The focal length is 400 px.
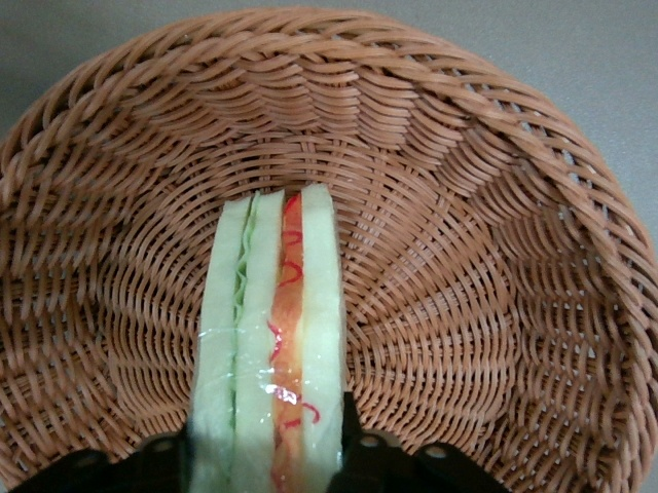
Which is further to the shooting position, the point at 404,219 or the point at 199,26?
the point at 404,219

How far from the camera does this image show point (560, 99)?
6.72 inches

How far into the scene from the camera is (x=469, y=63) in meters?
0.130

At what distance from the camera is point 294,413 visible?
119 millimetres

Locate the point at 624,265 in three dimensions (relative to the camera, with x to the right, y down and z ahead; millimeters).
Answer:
(101, 5, 137)

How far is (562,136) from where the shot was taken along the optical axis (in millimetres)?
131

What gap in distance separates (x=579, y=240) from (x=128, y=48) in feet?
0.569

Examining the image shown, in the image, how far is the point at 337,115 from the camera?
0.156 metres

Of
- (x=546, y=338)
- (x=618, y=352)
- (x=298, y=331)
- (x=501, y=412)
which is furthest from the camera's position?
(x=501, y=412)

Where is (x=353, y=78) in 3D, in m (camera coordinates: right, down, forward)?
(0.008, -0.062, 0.142)

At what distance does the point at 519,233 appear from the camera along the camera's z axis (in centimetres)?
16.2

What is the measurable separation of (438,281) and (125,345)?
0.520ft

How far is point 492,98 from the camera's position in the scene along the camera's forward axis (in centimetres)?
13.2

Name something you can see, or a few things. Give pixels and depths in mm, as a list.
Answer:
- reddish-brown woven basket (483, 258): 175 mm
- upright sandwich (269, 340): 127 mm

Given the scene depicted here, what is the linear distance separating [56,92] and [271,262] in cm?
9.8

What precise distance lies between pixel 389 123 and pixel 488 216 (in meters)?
0.057

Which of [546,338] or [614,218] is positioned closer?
[614,218]

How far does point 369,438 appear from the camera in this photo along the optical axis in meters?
0.118
